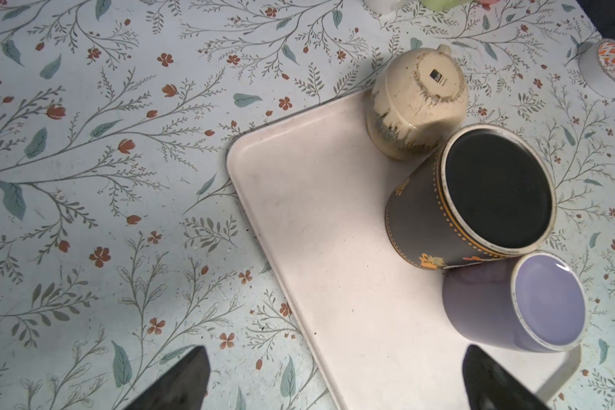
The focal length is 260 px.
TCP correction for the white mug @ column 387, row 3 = right 0.074 m, up 0.172 m
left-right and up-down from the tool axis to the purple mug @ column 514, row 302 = right 0.141 m, down 0.061 m
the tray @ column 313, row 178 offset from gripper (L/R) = left 0.024 m
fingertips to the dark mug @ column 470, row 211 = right 0.100 m, up 0.004 m, forward 0.107 m
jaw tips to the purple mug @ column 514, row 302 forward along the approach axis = 0.088 m
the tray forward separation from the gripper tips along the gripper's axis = 0.214 m
